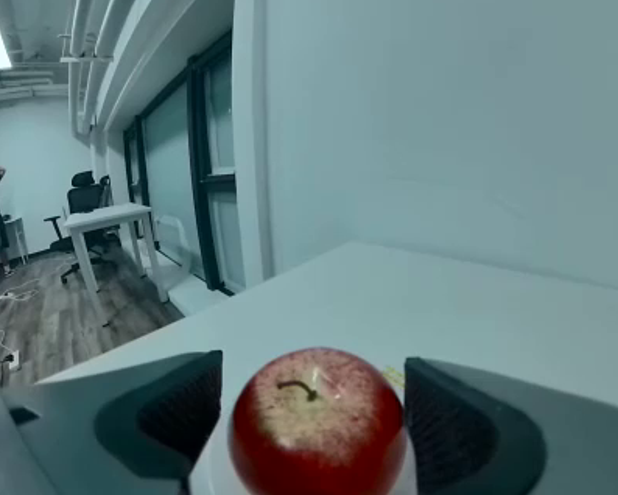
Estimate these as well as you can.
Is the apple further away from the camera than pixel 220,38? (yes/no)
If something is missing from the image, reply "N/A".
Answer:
No.
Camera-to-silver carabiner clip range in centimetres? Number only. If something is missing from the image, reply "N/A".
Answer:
N/A
